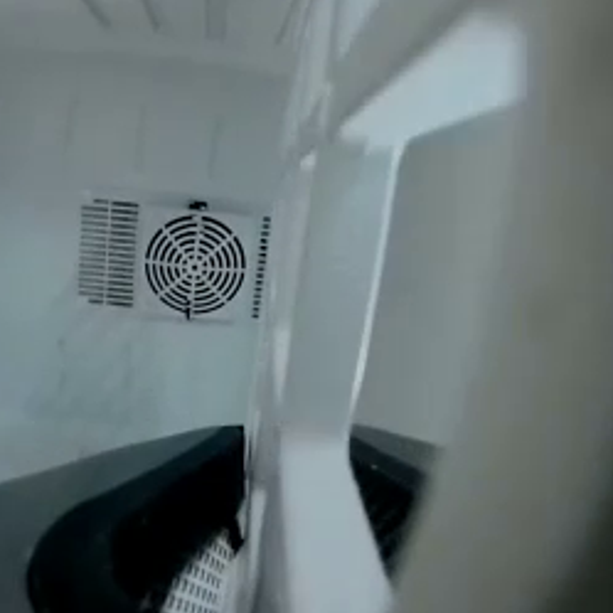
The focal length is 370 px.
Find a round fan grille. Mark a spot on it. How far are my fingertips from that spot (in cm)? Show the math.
Where the fingertips would meet: at (303, 427), depth ≈ 11.0 cm
Round fan grille: at (198, 262), depth ≈ 25.8 cm
Ahead = object depth − fingertip depth = 25.8 − 11.0 = 14.8 cm
Right of the fingertips ≈ -6.4 cm
Down from the fingertips ≈ -5.0 cm
Distance = √(ahead² + right² + down²) = √(14.8² + (-6.4)² + (-5.0)²) = 16.9 cm
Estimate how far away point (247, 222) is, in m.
0.262
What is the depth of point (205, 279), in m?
0.261
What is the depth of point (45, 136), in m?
0.211
